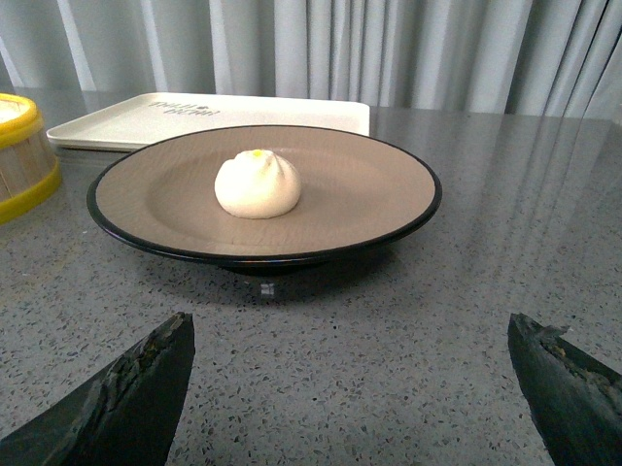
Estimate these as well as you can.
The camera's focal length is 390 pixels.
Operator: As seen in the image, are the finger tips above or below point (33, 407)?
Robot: above
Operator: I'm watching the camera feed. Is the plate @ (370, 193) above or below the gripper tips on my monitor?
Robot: above
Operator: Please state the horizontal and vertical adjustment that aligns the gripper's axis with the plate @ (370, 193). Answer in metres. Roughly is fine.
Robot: right 0.03 metres, down 0.04 metres
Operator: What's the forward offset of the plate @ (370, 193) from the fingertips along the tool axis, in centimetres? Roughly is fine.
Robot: 18 centimetres
